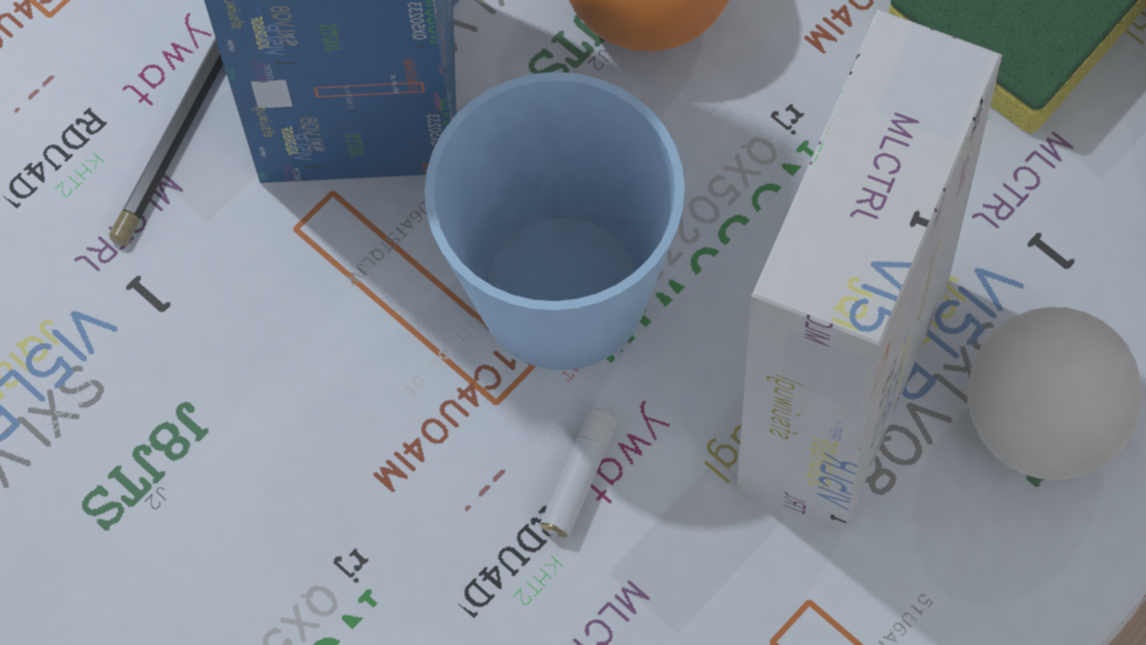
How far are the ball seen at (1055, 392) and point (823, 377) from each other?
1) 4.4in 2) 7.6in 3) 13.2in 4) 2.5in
1
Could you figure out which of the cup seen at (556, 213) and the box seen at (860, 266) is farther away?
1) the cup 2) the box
1
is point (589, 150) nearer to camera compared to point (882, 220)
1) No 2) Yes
1
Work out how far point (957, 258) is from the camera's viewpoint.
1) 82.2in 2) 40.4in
2
